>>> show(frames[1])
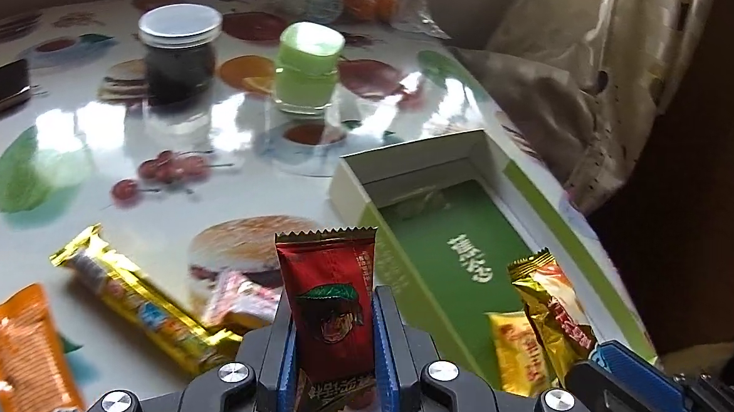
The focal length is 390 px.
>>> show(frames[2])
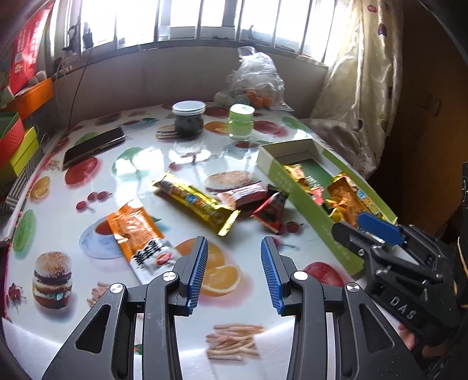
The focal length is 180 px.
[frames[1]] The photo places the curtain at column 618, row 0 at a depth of 44.1 cm.
